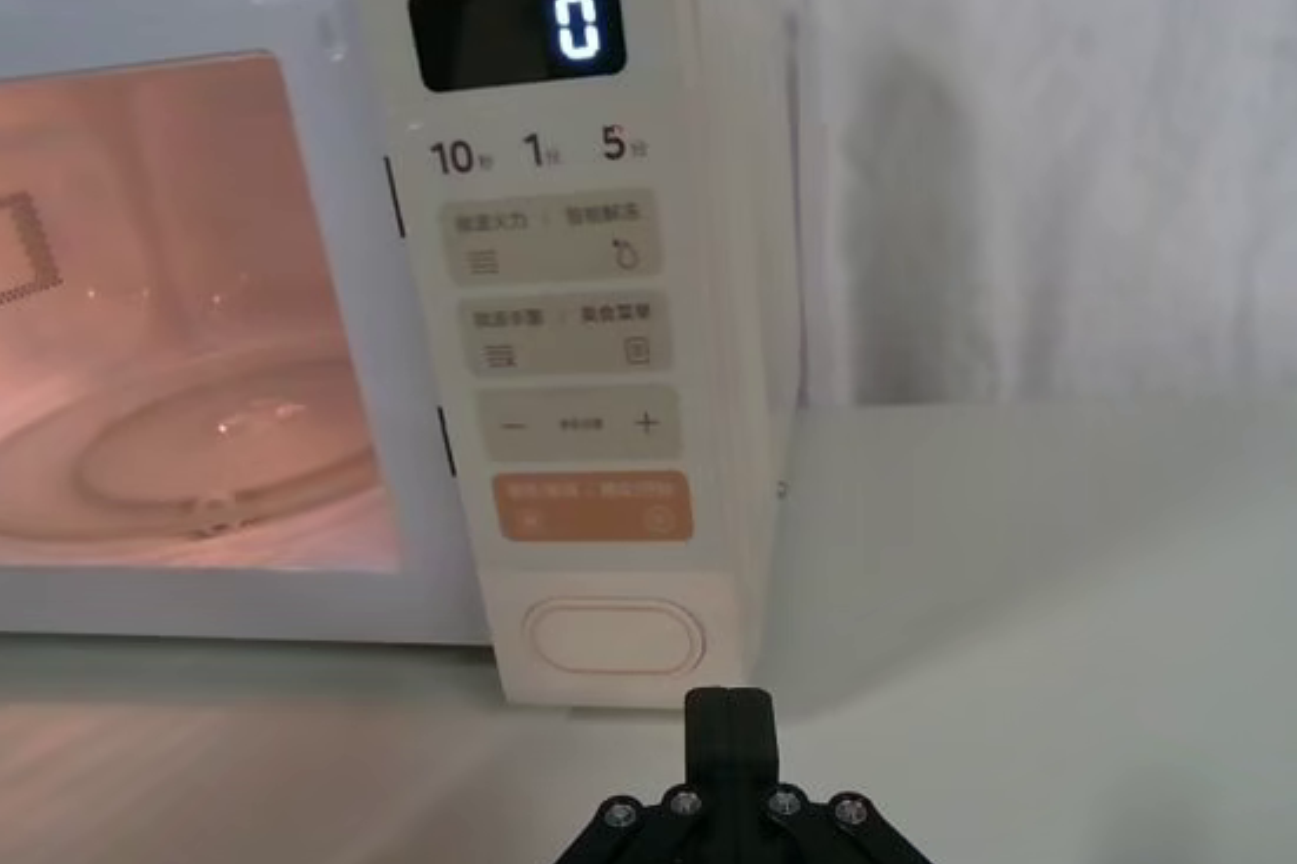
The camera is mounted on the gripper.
> how long is the thing, the button at (x=580, y=634)
A) 2.2 inches
B) 1.4 inches
A
> How far does the camera sit from the microwave at (x=366, y=269)?
A) 10.0 inches
B) 17.6 inches
A
